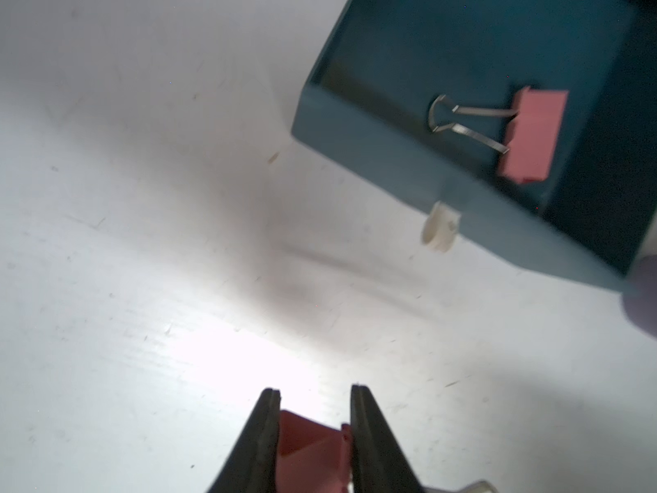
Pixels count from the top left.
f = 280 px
Prompt: How far does the camera sit from the spot at (x=623, y=78)?
Response: The camera is 18.9 cm from the spot at (x=623, y=78).

Prompt: Range to the spot at (x=1, y=300)?
Response: Roughly 13.4 cm.

Prompt: From the camera, how far is the spot at (x=593, y=43)?
Response: Roughly 19.8 cm.

